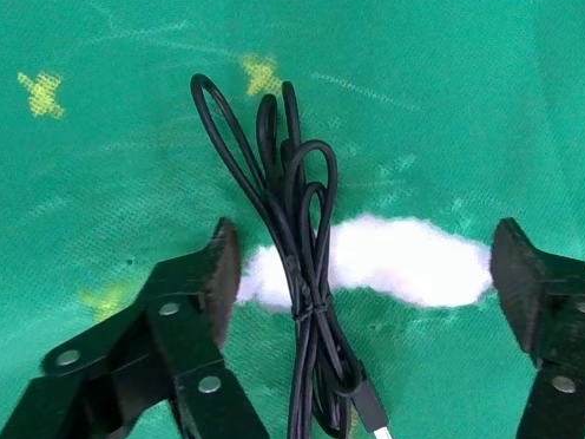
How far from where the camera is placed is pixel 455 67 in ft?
0.556

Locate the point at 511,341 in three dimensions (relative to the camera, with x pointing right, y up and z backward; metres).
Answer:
(0.079, -0.044, -0.179)

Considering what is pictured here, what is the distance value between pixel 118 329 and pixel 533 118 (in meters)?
0.147

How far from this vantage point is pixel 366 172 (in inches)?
6.71

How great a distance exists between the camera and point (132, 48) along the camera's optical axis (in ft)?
0.534

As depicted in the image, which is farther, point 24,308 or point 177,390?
point 24,308

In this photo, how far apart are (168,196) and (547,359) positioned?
12.0cm

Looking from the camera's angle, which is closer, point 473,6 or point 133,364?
point 133,364

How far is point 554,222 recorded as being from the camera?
0.579ft

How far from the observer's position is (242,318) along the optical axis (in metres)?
0.172

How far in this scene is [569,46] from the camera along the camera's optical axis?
17.1cm

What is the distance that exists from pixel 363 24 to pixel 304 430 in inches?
5.20

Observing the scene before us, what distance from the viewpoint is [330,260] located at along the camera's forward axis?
0.172 m

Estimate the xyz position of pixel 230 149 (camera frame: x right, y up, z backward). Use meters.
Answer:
(-0.020, 0.023, -0.167)

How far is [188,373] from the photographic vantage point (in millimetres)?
93

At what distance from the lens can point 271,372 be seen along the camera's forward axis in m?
0.175

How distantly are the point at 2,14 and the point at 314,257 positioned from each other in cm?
12.0

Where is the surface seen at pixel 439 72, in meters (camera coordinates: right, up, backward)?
(0.050, 0.049, -0.169)

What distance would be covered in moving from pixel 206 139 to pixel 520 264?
0.333 feet

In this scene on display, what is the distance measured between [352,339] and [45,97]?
0.409 ft
